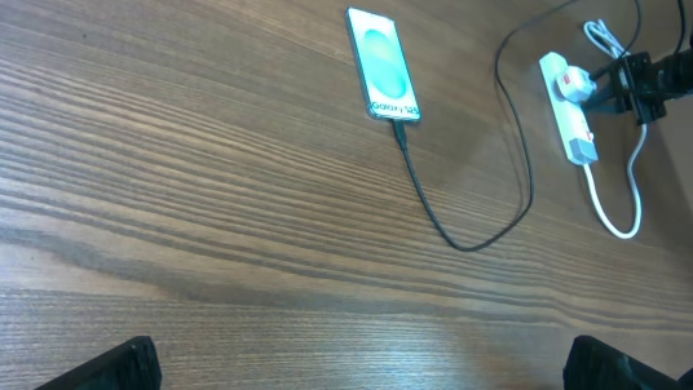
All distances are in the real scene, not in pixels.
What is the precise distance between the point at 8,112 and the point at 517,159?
53.5 centimetres

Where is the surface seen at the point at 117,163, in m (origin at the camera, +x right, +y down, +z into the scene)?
(-0.160, -0.022, 0.300)

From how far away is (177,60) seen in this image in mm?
357

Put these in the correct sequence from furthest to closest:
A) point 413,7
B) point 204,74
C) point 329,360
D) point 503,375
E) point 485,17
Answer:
1. point 485,17
2. point 413,7
3. point 503,375
4. point 204,74
5. point 329,360

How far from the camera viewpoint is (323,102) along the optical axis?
42.2 centimetres

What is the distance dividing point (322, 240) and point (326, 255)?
0.013 metres

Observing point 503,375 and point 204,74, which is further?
point 503,375

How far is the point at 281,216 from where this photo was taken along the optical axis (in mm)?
349

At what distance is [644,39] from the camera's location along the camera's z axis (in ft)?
3.025

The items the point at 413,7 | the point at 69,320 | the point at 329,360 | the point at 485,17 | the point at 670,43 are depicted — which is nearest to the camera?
the point at 69,320

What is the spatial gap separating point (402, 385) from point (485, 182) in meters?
0.270

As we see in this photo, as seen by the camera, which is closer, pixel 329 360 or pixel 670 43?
pixel 329 360

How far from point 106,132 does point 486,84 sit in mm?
486

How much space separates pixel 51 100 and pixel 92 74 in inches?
1.39

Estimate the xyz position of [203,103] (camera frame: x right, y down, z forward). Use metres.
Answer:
(-0.117, -0.075, 0.353)

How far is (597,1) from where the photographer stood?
33.46 inches

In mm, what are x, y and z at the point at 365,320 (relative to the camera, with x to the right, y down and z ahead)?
(16, 107, 351)

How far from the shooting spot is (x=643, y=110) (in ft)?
1.903

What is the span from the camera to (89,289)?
26.3 centimetres

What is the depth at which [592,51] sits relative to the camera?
2.861ft

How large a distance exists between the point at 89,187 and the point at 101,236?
3.5cm

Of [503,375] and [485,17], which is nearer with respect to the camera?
[503,375]

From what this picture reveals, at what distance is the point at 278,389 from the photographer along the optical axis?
0.969 ft
